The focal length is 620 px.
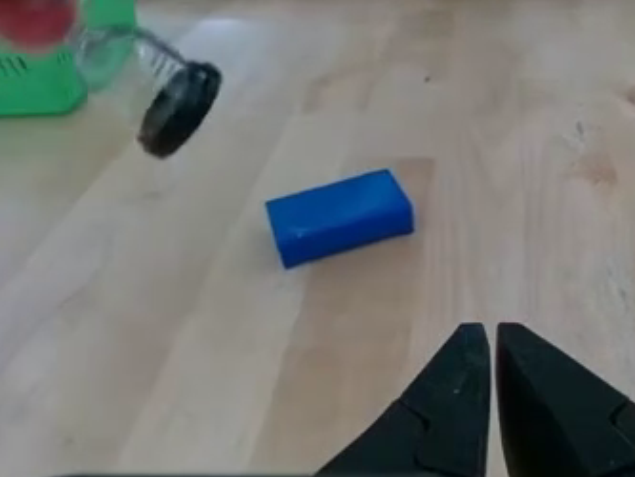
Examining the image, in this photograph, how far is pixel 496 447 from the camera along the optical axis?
19.4 centimetres

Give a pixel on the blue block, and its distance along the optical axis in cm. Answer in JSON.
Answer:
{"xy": [340, 216], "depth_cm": 27.7}

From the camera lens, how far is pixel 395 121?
1.200 ft

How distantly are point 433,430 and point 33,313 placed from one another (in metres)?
0.262

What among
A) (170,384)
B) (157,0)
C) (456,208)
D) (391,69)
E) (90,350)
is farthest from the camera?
(157,0)

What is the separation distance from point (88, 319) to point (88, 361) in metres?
0.025

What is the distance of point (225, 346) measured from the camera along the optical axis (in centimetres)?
25.3

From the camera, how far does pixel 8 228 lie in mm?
348

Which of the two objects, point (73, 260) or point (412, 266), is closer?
point (412, 266)

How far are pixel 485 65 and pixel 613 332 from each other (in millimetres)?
239

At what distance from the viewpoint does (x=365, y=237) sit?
27.9 centimetres

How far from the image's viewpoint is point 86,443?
0.759 feet

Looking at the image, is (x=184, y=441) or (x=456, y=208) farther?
(x=456, y=208)

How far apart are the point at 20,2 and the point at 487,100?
244 millimetres

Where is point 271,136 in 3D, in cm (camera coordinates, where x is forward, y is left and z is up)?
(37.5, 2.5, 6.0)

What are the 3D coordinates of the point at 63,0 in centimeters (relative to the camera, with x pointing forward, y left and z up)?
(24.4, 9.1, 8.7)

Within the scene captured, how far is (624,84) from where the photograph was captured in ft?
1.161

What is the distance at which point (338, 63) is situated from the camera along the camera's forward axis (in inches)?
17.29
